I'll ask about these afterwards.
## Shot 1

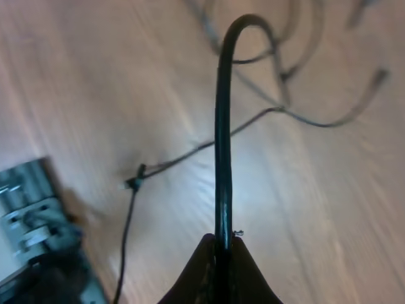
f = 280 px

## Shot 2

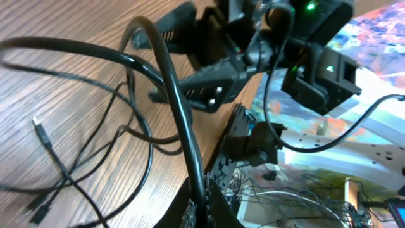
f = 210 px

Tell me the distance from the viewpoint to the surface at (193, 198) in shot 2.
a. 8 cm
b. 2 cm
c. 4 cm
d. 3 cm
a.
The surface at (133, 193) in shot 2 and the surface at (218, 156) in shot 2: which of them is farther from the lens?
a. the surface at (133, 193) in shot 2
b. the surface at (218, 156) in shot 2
b.
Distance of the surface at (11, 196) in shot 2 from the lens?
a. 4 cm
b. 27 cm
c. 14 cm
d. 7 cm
b.
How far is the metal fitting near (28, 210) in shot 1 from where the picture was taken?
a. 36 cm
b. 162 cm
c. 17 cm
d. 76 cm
a.
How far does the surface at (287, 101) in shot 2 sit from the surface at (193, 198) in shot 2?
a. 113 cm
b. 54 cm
a.
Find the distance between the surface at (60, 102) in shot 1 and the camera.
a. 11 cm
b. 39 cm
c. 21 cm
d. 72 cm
b.
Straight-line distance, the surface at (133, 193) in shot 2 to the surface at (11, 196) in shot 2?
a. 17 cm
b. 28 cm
a.
